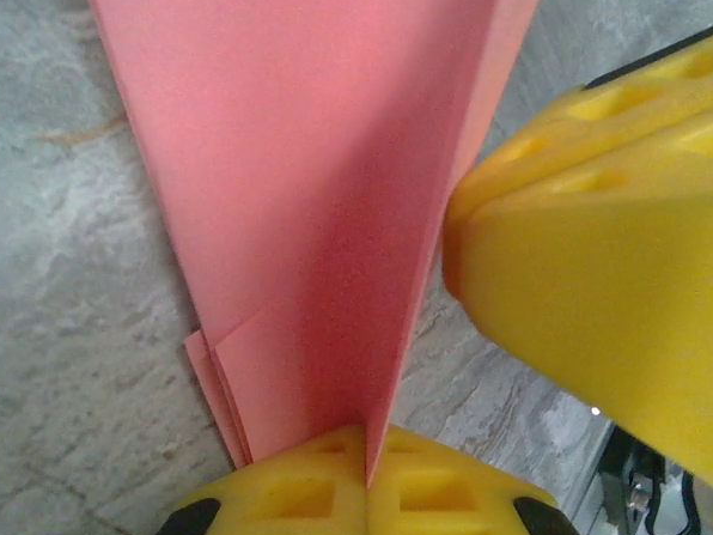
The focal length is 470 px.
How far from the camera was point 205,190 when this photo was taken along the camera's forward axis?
0.221ft

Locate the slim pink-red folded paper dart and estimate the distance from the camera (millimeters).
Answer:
(315, 200), 83 millimeters

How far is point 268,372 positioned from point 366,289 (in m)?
0.023

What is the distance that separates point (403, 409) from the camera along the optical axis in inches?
4.13

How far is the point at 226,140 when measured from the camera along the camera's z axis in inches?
2.76

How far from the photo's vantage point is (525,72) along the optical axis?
120 millimetres

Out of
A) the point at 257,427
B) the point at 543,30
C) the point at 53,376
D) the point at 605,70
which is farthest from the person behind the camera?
the point at 605,70

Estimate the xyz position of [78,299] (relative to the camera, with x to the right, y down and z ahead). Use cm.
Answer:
(-3.4, 0.4, 5.7)

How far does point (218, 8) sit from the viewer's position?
64 millimetres

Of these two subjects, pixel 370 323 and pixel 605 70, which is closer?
pixel 370 323

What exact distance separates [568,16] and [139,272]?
0.134 metres

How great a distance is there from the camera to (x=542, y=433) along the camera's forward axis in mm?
162

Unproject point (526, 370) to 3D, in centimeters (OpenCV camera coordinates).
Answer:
(5.3, 3.2, 14.6)

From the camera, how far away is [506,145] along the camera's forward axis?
0.066 metres

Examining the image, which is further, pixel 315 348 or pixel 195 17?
pixel 315 348

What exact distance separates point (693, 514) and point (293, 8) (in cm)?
27.1

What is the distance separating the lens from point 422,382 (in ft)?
0.355
